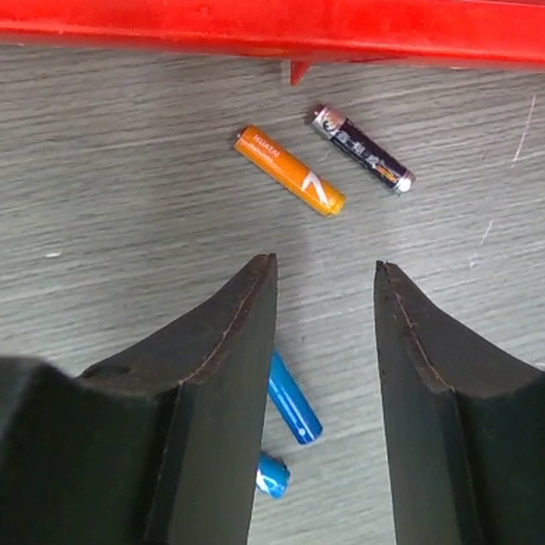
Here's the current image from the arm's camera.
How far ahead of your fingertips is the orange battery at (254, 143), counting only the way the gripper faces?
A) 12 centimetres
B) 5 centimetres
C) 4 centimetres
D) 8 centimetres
B)
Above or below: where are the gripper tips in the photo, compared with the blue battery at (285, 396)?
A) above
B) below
A)
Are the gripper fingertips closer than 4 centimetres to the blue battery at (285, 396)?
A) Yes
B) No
B)
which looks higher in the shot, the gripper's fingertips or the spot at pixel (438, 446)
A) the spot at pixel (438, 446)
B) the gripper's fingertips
B)
